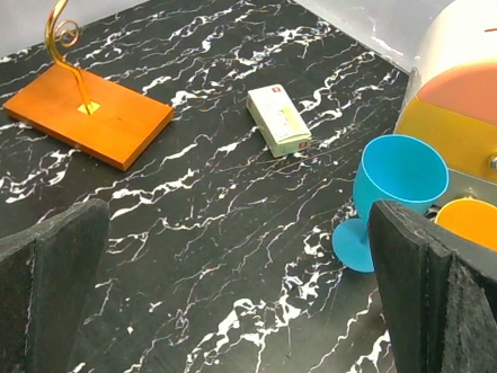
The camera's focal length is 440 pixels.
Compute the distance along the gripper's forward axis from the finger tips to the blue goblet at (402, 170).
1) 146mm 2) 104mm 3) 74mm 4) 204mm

4

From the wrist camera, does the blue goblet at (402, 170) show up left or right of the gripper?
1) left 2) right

2

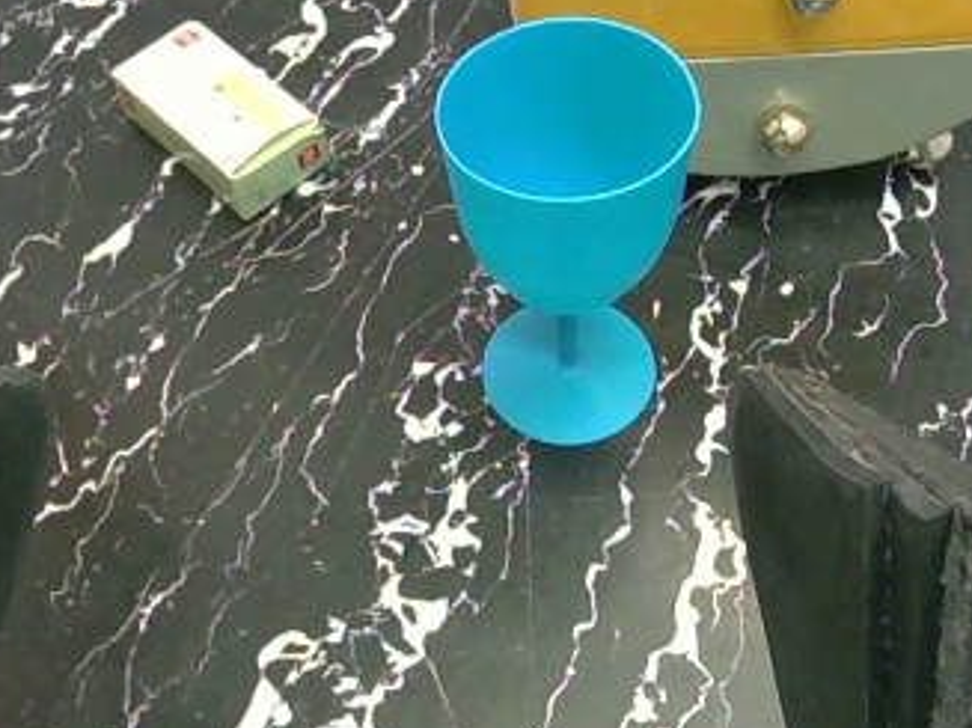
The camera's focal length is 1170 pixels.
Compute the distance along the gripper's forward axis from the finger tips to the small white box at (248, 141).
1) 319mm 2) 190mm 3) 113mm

1

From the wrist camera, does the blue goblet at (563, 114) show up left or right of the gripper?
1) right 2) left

1

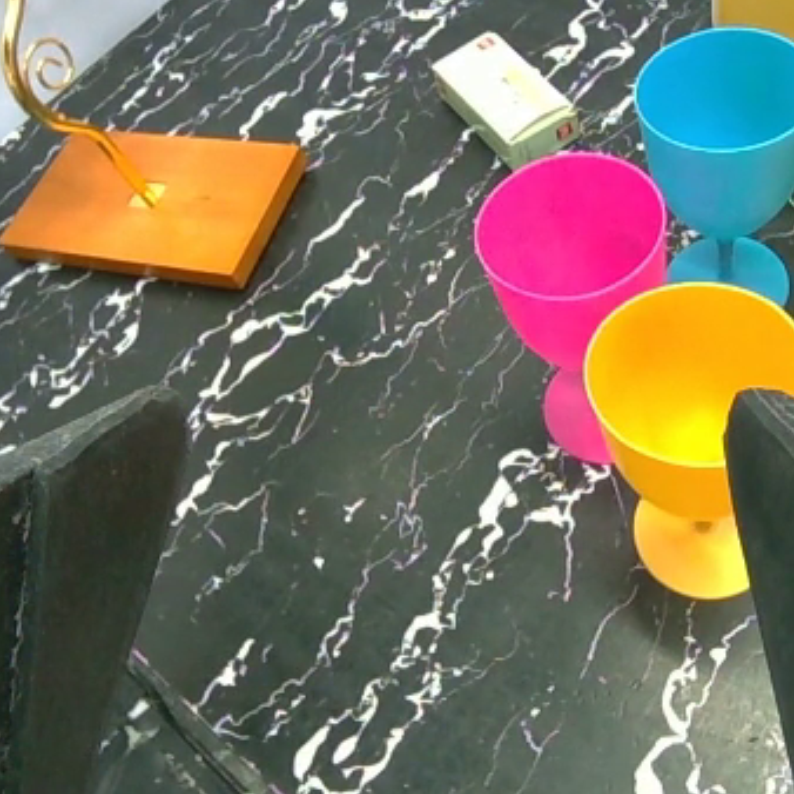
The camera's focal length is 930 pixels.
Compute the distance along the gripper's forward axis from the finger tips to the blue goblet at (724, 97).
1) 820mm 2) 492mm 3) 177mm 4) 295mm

4

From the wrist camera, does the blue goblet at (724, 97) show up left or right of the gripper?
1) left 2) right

2

